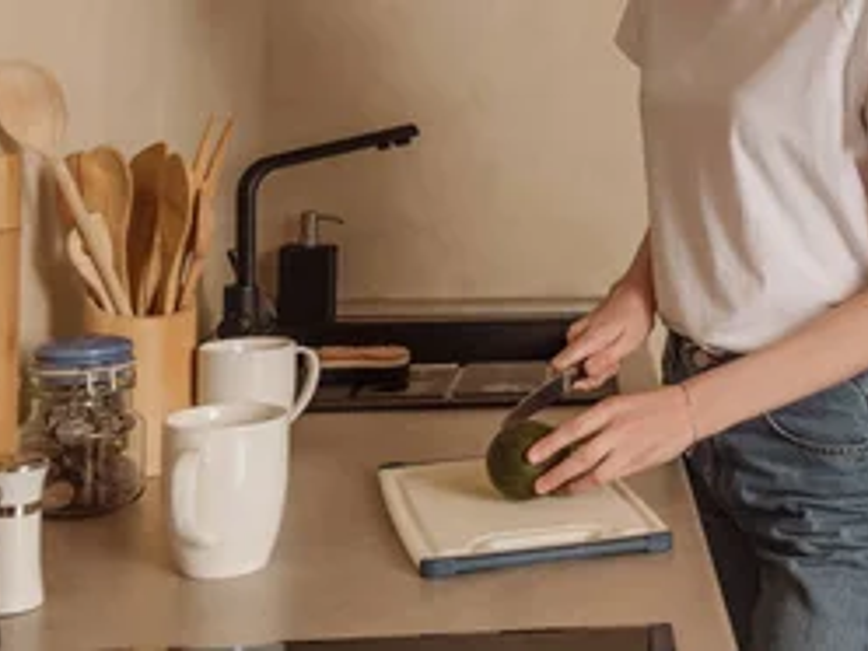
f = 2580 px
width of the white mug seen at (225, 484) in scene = 0.07 m.
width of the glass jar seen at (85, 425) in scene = 0.08 m.
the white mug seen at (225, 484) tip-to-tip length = 0.11 m.
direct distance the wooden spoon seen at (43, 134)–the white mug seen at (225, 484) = 0.37 m.
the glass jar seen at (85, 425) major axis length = 0.12 m.
